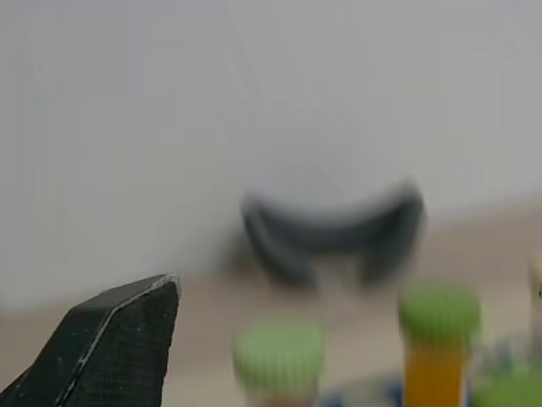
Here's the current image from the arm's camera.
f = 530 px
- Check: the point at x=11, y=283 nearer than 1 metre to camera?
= Yes
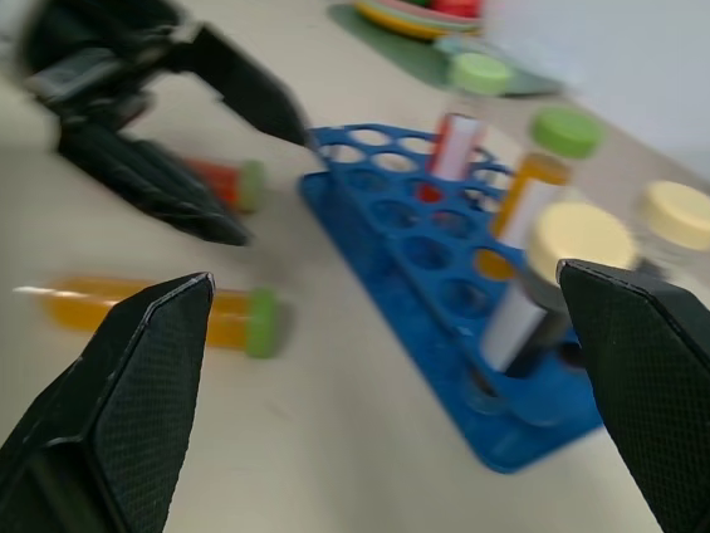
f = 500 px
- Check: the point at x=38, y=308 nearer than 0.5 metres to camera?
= Yes
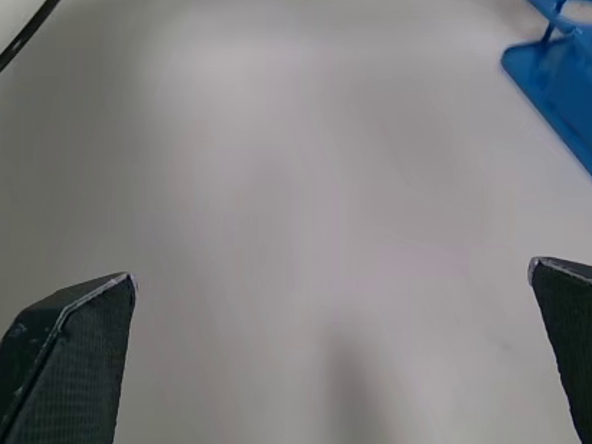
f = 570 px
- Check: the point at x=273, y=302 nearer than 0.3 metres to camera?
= Yes
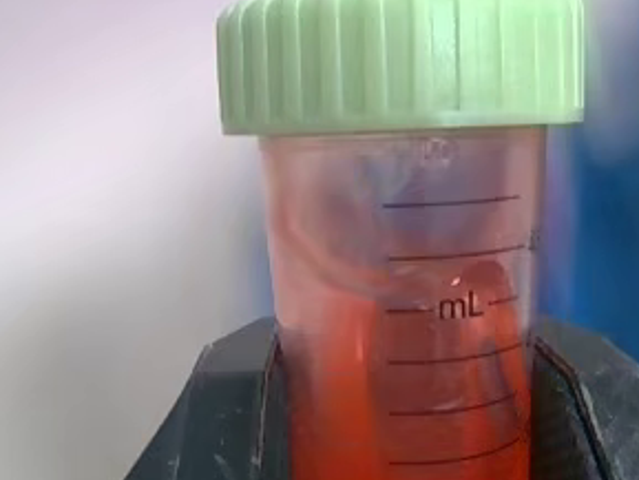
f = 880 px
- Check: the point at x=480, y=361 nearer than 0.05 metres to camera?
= No
